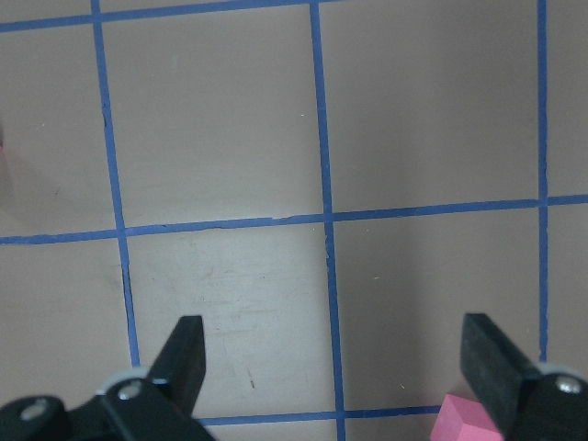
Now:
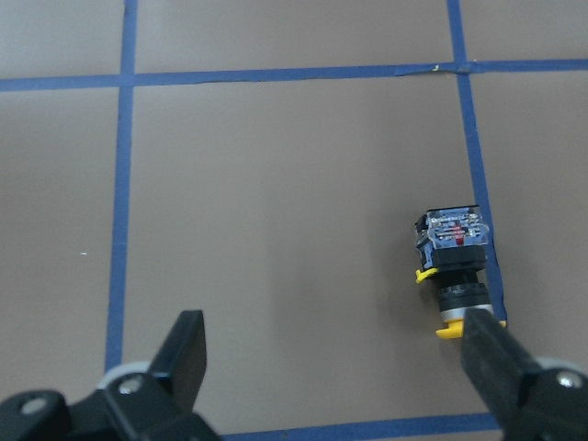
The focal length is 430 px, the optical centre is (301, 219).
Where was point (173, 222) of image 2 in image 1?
[350, 95]
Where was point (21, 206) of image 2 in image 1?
[260, 86]
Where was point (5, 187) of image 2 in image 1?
[249, 75]
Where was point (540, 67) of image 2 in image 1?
out of view
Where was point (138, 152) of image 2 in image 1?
[326, 48]
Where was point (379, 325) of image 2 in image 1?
[471, 154]
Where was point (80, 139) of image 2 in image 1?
[289, 41]
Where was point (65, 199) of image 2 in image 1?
[286, 81]
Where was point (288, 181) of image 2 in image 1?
[420, 66]
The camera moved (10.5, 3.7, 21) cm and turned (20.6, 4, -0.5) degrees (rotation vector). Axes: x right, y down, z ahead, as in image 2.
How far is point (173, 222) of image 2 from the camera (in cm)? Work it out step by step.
In image 1: (350, 95)
Lens distortion: small
Without the rotation = (350, 95) rotated by (-20.6, -4, 0.5) degrees = (319, 254)
Disparity in x = 319 - 173 = 146 px
Pixels from centre = 319 - 301 = 18 px
Depth = (focal length * move right - pixels from centre * move ahead) / disparity = (430 * 10.5 - 18 * 21) / 146 = (4515 - 378) / 146 = 4137 / 146 = 28.3 cm
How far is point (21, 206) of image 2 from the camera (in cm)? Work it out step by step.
In image 1: (260, 86)
Lens distortion: small
Without the rotation = (260, 86) rotated by (-20.6, -4, 0.5) degrees = (232, 244)
Disparity in x = 232 - 21 = 211 px
Pixels from centre = 232 - 301 = -69 px
Depth = (focal length * move right - pixels from centre * move ahead) / disparity = (430 * 10.5 - (-69) * 21) / 211 = (4515 - (-1449)) / 211 = 5964 / 211 = 28.3 cm
